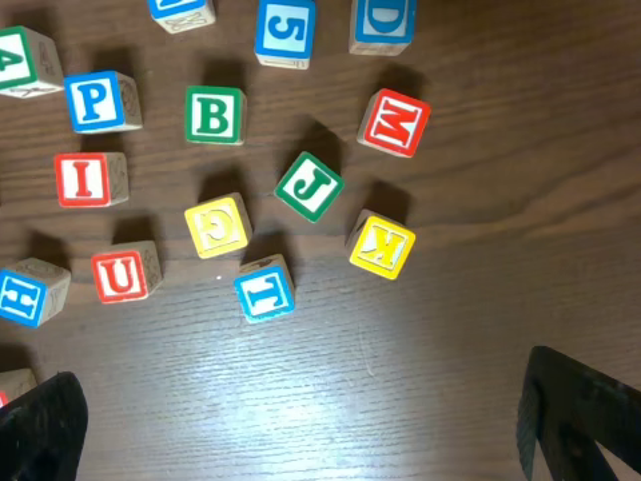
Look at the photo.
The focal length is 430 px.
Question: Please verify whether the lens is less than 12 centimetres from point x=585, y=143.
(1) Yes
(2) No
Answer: (2)

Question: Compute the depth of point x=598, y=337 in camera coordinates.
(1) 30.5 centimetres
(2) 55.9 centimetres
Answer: (1)

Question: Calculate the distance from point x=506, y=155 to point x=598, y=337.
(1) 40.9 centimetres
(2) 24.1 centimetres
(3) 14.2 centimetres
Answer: (3)

